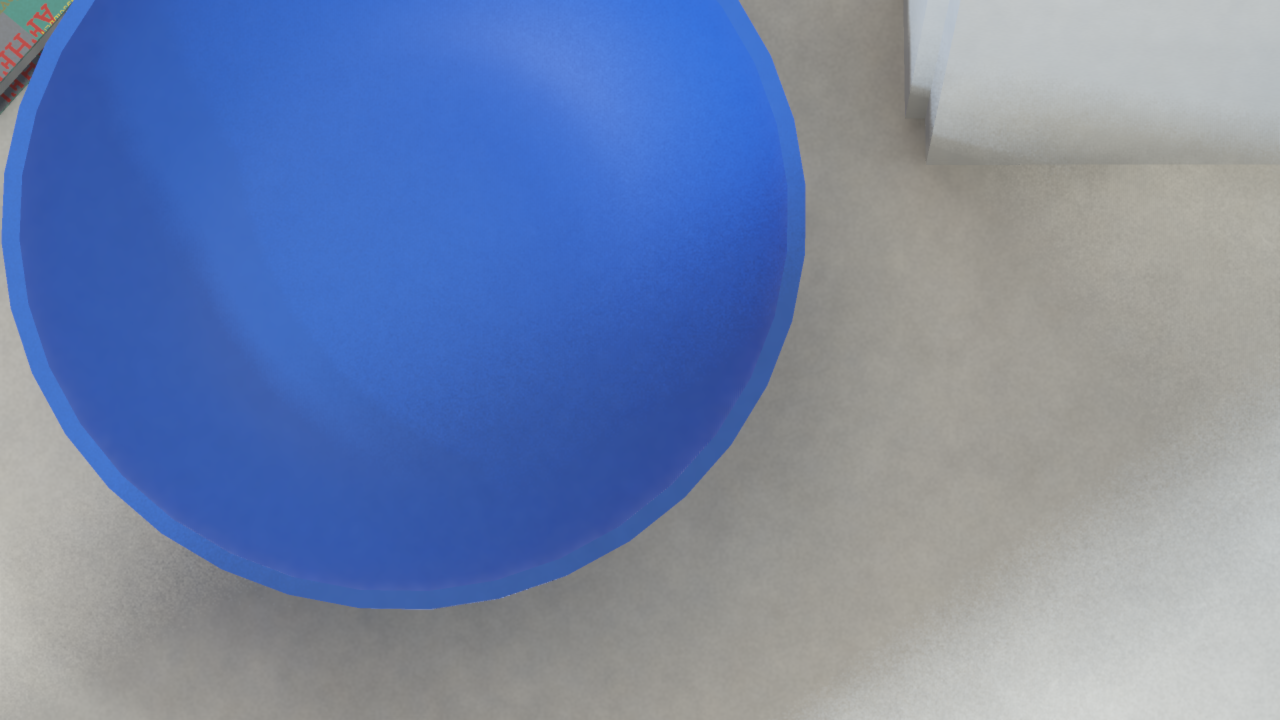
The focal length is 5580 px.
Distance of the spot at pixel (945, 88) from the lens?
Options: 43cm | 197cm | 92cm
92cm
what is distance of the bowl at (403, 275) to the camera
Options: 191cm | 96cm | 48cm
96cm
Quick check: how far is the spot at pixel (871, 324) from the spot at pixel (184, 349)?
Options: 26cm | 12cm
12cm
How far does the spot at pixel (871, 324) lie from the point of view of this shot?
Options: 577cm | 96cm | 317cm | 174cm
96cm
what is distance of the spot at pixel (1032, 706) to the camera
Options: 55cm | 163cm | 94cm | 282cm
94cm
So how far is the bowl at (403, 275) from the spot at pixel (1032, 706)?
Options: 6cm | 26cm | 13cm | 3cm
13cm
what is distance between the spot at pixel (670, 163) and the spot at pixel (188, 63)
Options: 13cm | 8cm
8cm
